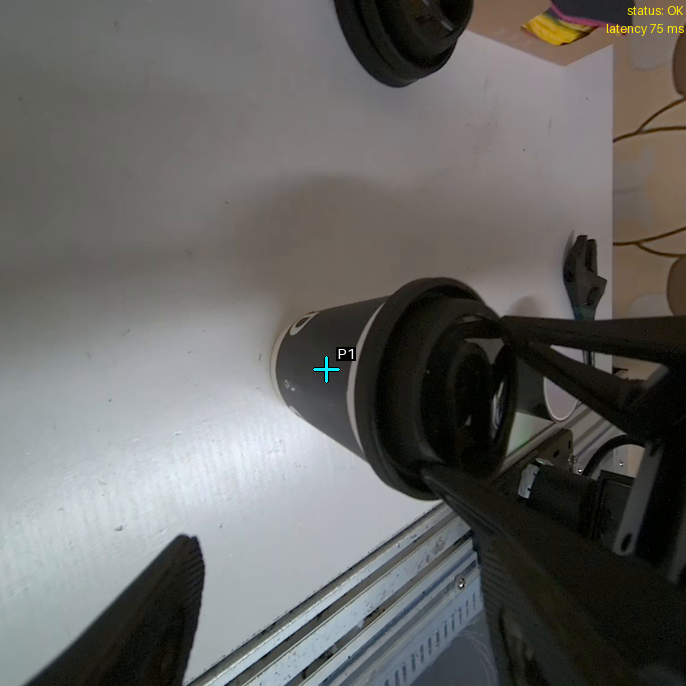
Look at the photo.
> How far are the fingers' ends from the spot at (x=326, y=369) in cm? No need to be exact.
8 cm
